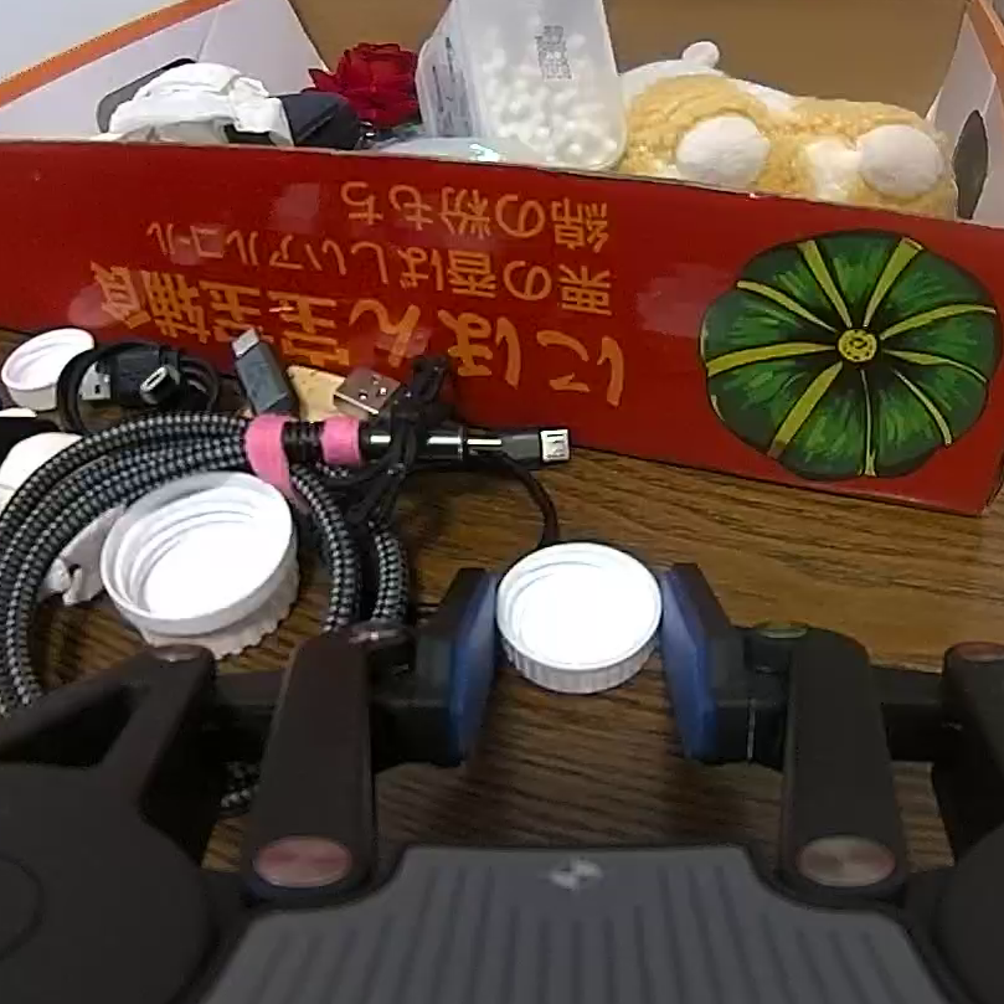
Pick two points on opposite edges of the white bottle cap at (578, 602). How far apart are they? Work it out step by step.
Real span ≈ 2.7 cm
Opposite edges: (578, 542), (578, 695)
Span in the image = 695 - 542 = 153 px
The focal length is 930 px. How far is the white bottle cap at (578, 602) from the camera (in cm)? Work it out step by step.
Distance = focal length * real span / span in the image = 930 * 2.7 / 153 = 16.4 cm
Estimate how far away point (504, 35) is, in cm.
24.2
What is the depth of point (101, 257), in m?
0.232
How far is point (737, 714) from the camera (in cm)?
9.7
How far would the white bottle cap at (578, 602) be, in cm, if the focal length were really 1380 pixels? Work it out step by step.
Distance = focal length * real span / span in the image = 1380 * 2.7 / 153 = 24.4 cm
